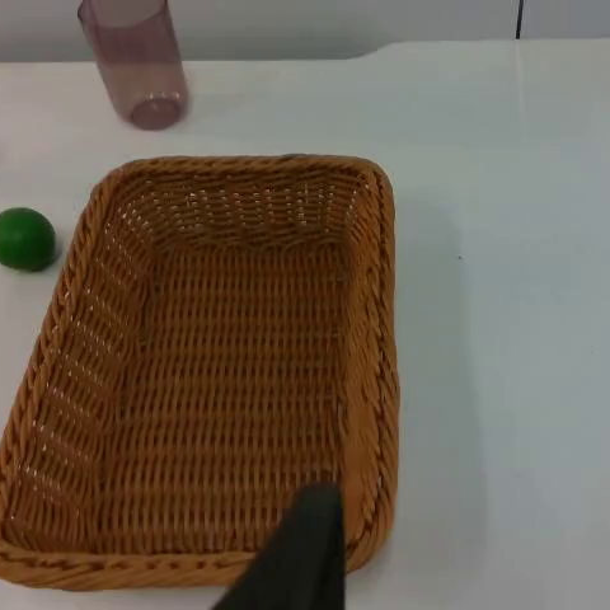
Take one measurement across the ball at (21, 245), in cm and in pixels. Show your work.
Actual span ~ 4.4 cm
Edge pixels: (21, 207), (21, 271)
Span in pixels = 271 - 207 = 64 px
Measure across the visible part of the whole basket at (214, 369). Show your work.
Actual span ~ 19.8 cm
Edge pixels: (23, 377), (398, 385)
Span in pixels = sqrt((398 - 23)**2 + (385 - 377)**2) = 375 px
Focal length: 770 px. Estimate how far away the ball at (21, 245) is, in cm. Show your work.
Depth = focal length * actual span / span in pixels = 770 * 4.4 / 64 = 52.9 cm
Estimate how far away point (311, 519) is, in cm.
10.1
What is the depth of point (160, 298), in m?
0.52
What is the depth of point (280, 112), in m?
0.67
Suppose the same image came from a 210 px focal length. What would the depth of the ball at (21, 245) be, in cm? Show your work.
Depth = focal length * actual span / span in pixels = 210 * 4.4 / 64 = 14.4 cm
